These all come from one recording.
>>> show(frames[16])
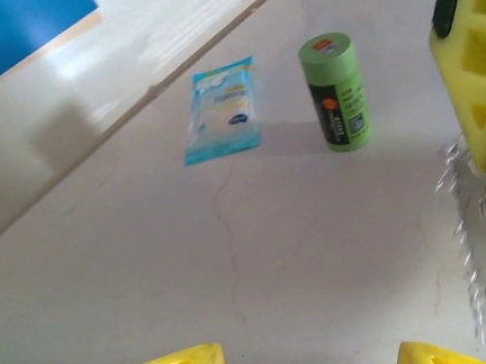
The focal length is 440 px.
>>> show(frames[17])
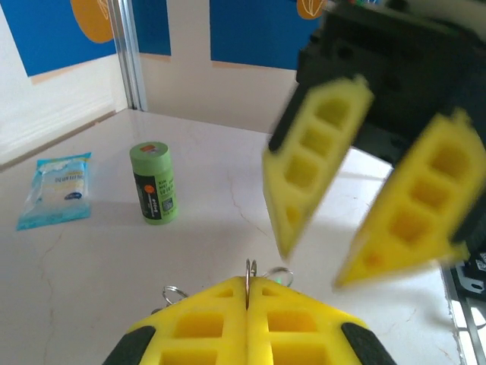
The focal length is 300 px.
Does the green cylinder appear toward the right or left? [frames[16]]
right

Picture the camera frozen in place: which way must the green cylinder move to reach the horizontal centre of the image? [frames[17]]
right

